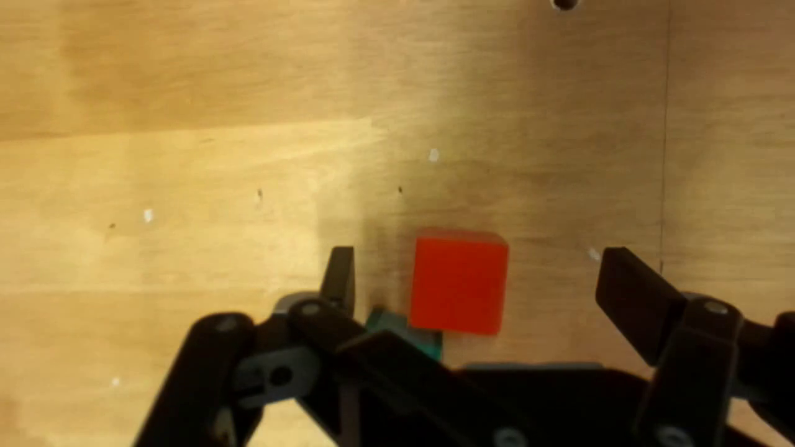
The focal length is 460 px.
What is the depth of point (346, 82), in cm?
20.2
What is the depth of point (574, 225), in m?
0.20
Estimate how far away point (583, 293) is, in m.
0.20
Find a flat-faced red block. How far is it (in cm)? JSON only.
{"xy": [459, 256], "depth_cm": 17.8}
